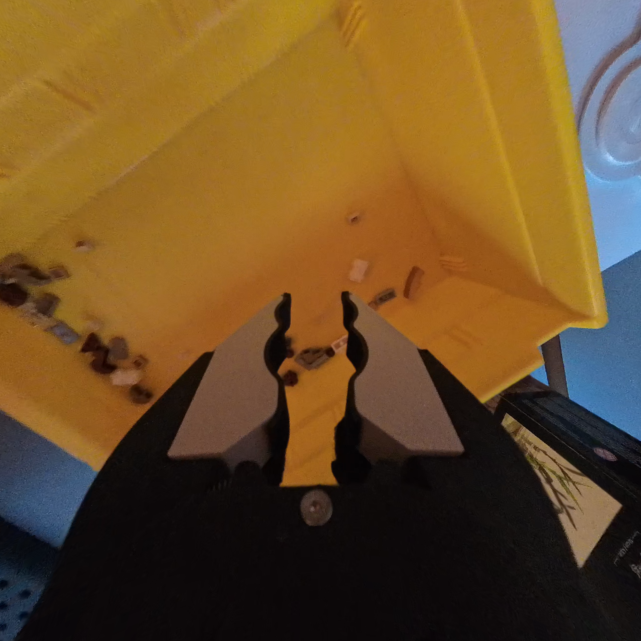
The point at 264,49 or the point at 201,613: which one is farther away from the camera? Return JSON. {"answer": "point at 264,49"}
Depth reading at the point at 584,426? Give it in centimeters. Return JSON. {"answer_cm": 20.8}
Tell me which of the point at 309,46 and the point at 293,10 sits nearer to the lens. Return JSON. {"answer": "point at 293,10"}
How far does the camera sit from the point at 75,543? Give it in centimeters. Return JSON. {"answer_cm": 4.9}
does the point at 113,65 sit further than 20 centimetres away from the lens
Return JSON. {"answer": false}
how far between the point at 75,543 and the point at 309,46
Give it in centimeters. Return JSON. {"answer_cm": 22.9}
